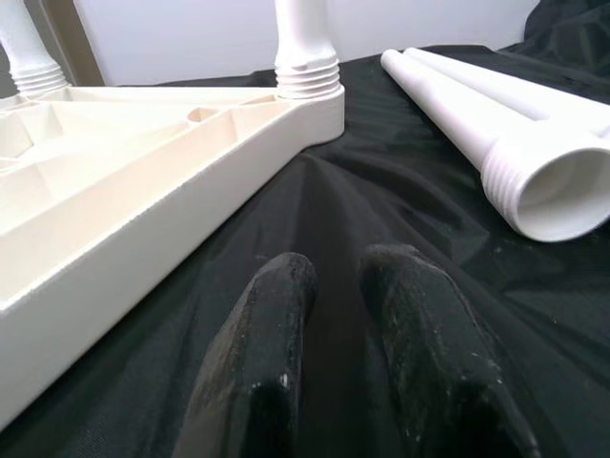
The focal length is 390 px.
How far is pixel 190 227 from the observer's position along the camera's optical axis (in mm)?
142

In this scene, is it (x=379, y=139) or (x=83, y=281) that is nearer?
(x=83, y=281)

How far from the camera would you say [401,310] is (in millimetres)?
70

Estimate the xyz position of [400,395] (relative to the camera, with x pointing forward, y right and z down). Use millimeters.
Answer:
(70, 18, 31)

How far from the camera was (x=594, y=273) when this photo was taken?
13.9cm

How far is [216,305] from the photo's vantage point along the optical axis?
0.406 feet

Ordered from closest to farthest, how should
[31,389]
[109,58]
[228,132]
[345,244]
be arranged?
[31,389]
[345,244]
[228,132]
[109,58]

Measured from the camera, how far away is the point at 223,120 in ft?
0.70

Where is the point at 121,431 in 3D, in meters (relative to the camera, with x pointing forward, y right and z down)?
(0.098, -0.047, 0.053)

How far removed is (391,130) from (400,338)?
0.624ft

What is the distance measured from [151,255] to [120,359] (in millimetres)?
36

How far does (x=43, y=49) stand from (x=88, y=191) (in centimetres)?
32.7

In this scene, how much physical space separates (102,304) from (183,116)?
0.18m

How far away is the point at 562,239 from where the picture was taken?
0.15 m

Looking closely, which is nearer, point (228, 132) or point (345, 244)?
point (345, 244)

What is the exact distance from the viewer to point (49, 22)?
0.54 m

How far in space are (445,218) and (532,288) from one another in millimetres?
53

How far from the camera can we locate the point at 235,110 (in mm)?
227

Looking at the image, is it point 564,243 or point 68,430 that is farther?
point 564,243

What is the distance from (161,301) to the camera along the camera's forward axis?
0.441 ft

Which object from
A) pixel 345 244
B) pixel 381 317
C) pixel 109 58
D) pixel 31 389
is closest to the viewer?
pixel 381 317

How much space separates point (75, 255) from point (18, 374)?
36 millimetres

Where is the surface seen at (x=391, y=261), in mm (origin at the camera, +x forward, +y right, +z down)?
(82, 18, 8)
